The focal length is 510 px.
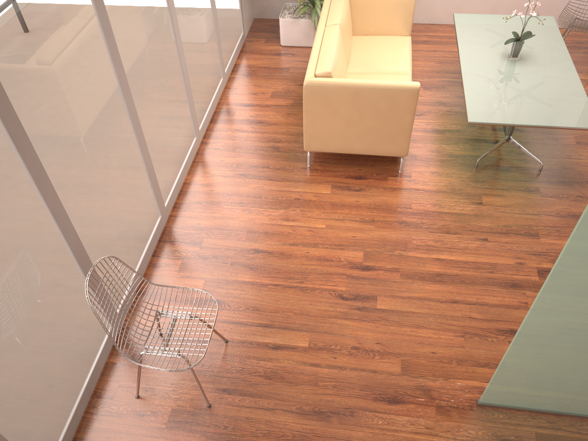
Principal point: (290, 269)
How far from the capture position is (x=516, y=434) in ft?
9.22

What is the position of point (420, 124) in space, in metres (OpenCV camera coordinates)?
(1.22, -1.35, 4.74)

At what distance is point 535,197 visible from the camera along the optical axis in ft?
13.3

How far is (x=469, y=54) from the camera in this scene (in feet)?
14.6

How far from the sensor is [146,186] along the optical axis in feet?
11.7

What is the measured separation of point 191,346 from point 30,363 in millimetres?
1028

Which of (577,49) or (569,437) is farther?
(577,49)

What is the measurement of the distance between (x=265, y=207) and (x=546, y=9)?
4327mm

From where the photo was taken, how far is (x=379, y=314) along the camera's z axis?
337cm

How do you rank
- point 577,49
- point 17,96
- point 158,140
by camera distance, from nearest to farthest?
point 17,96 → point 158,140 → point 577,49

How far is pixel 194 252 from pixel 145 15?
1621 mm

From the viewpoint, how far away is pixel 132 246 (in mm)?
3435

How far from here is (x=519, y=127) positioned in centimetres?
466

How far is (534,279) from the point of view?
351 centimetres

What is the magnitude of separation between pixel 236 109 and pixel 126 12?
2.01 meters

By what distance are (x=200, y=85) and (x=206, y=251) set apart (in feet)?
5.51

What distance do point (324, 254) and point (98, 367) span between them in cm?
172

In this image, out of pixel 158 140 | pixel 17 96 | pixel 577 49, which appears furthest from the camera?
pixel 577 49

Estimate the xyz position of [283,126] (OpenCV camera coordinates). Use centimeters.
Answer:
(-6, -136, 481)

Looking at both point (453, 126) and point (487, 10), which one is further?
point (487, 10)

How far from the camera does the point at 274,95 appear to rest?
5164mm

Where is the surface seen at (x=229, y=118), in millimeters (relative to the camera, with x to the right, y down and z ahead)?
(-585, -1474, 4923)
